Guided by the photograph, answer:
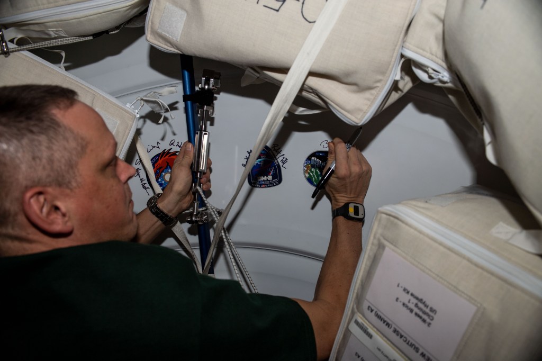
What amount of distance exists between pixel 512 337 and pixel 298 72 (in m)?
0.49

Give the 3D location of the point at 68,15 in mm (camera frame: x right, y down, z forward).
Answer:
(-432, -352, 773)

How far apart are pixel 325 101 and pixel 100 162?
1.46ft

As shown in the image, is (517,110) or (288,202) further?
(288,202)

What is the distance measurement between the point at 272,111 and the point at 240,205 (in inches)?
20.2

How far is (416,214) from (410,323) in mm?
173

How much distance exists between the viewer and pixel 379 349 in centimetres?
62

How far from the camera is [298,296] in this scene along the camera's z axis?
1.21 metres

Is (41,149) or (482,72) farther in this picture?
(41,149)

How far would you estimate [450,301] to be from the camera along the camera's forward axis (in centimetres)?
53

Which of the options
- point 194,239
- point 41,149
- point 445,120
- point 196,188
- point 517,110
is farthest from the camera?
point 194,239

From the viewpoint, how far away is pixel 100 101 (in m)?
0.88

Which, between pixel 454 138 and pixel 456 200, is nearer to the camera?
pixel 456 200

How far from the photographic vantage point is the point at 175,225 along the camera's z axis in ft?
3.43

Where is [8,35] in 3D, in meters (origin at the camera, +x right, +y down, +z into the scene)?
(-0.62, -0.34, 0.86)

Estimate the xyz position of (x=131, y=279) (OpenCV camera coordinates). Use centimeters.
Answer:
(-22, 16, 58)

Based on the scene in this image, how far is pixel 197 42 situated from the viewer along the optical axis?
71 centimetres

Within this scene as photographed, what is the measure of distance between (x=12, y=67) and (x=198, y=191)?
1.75 ft

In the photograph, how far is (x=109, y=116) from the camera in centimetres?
88

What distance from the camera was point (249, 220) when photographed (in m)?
1.12

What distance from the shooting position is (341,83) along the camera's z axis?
0.68 m

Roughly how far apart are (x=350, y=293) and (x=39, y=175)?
1.91 ft

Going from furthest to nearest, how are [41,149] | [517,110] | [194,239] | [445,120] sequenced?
1. [194,239]
2. [445,120]
3. [41,149]
4. [517,110]
